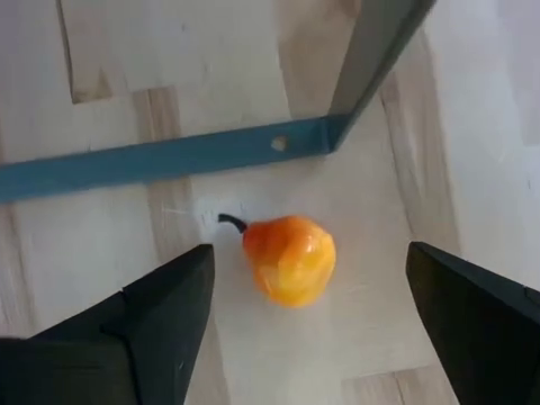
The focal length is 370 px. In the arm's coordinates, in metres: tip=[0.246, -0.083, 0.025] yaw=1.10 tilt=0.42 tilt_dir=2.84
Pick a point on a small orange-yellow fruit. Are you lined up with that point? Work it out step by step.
Small orange-yellow fruit: pixel (291, 259)
Going straight down, the gripper lands at: (320, 260)
Error right in the image ≈ -0.009 m
Error up in the image ≈ 0.001 m
Image right, in the arm's axes = (cos(yaw), sin(yaw)) = (cos(1.10), sin(1.10)) = (0.454, 0.891)
Image up, in the arm's axes = (-sin(yaw), cos(yaw)) = (-0.891, 0.454)
Move = error right × image right + error up × image up = -0.009 × (0.454, 0.891) + 0.001 × (-0.891, 0.454) = (-0.005, -0.008) m
Goal = tip + move = (0.246, -0.083) + (-0.005, -0.008) = (0.241, -0.091) m
Distance to move = √((-0.005)² + (-0.008)²) = 0.009 m
Lined up (within 0.02 m)? 0.009 < 0.02, so yes
